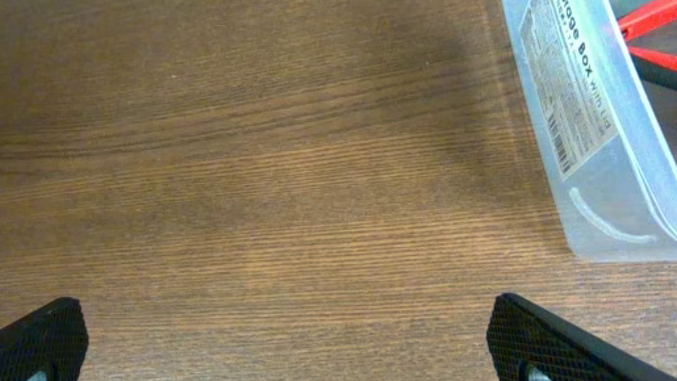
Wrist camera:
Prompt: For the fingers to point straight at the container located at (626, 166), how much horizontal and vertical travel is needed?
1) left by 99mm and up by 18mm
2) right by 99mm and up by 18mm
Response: 2

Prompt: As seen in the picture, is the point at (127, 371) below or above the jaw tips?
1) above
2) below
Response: 2

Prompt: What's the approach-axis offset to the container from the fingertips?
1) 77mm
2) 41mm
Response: 2

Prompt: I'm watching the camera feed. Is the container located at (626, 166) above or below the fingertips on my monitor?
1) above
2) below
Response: 1

